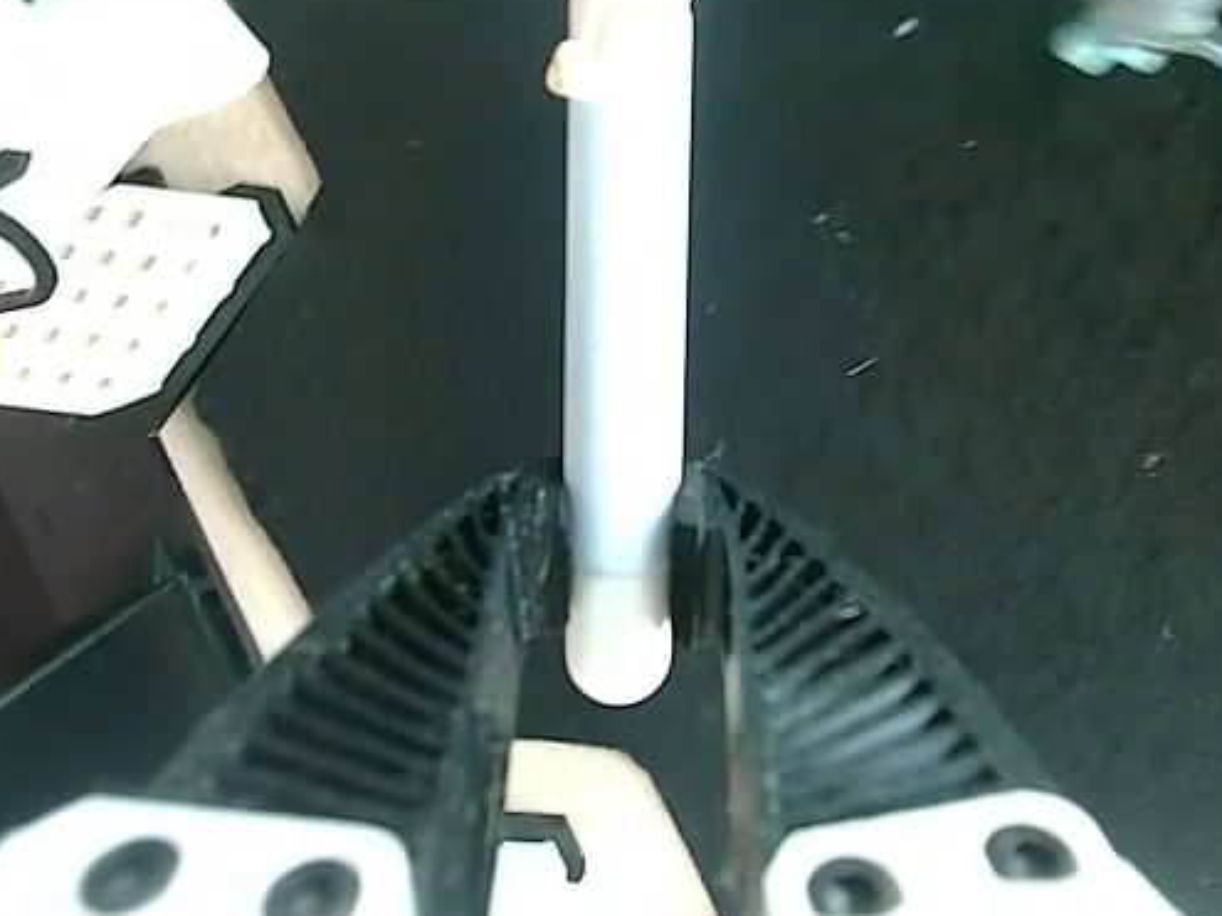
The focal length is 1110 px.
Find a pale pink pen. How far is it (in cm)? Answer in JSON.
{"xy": [630, 166], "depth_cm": 12.7}
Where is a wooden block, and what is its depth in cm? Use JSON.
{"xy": [95, 267], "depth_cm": 26.4}
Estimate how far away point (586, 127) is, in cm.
12.8
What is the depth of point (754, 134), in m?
0.286
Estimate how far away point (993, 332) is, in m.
0.291
